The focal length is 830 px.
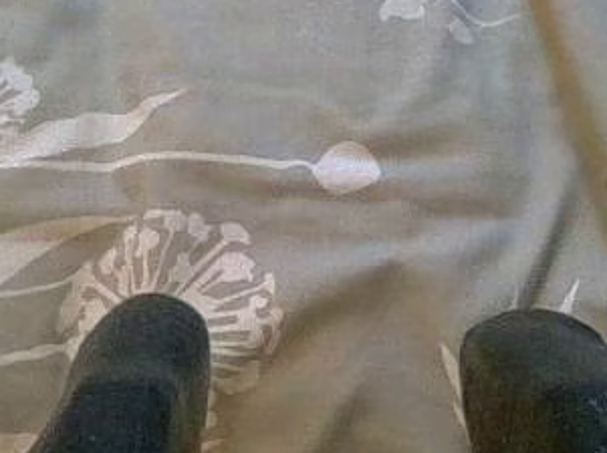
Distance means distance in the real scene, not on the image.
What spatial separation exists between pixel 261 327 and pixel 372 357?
37 mm

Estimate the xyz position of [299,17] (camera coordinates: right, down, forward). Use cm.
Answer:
(-0.2, -7.0, 28.1)

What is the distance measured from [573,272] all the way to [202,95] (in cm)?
13.4

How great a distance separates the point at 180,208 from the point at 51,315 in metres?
0.06

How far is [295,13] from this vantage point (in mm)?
281

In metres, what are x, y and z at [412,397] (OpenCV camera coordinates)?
(0.034, 0.055, 0.258)

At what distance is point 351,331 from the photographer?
0.26 metres

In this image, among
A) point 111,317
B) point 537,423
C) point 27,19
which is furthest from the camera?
point 27,19

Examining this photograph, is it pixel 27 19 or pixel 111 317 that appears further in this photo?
pixel 27 19

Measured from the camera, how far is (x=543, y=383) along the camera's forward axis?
82mm

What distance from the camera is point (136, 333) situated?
3.59 inches

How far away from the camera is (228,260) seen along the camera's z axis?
26.6 centimetres

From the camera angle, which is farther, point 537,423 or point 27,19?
point 27,19

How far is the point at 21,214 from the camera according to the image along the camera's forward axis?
0.907 feet

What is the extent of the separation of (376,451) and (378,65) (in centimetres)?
12.7

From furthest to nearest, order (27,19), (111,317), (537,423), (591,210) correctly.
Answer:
(27,19), (591,210), (111,317), (537,423)

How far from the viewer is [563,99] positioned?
26.7 cm

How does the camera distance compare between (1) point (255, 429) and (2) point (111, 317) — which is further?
(1) point (255, 429)

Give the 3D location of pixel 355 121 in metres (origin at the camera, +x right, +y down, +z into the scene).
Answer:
(0.016, -0.034, 0.270)

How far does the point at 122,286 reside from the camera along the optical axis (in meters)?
0.27

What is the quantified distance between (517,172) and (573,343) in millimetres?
178

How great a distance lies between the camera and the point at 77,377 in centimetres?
8.0
